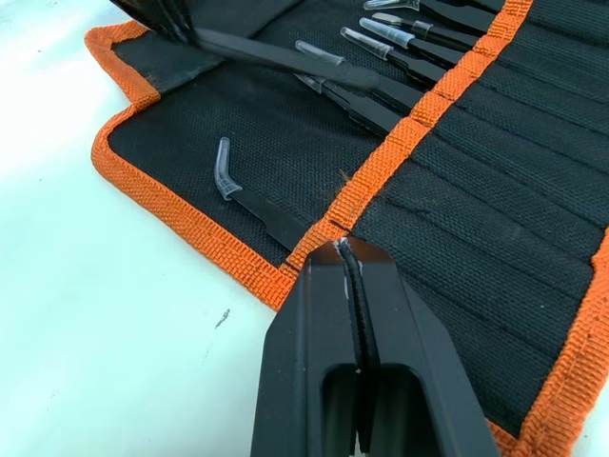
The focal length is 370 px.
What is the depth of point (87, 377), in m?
0.104
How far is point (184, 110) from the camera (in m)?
0.144
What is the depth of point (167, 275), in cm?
11.3
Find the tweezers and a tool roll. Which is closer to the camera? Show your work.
Tweezers: pixel (455, 40), depth ≈ 14.7 cm
Tool roll: pixel (482, 192), depth ≈ 11.1 cm
Comparison: 11.1 < 14.7
Closer to the camera: tool roll
